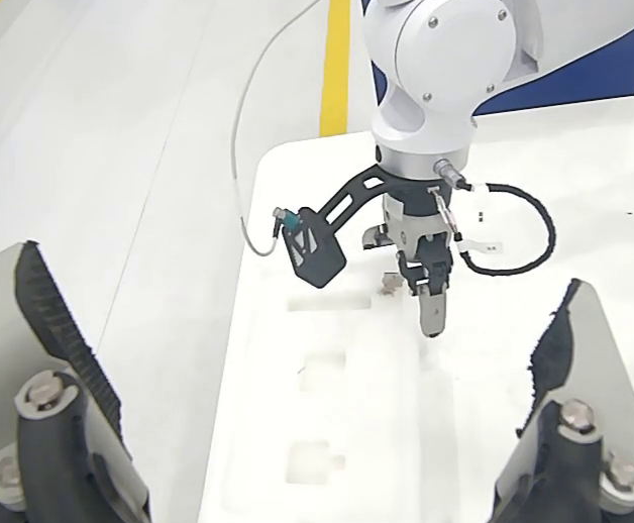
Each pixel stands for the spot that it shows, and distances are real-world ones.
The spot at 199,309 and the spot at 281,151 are 736mm apart.
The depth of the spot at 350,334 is 514mm.
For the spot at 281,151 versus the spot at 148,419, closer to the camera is the spot at 281,151.
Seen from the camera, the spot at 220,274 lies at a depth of 1425mm.
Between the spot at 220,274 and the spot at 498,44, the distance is 1208mm.
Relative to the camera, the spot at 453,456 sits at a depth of 453mm.
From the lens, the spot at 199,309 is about 1369mm away.
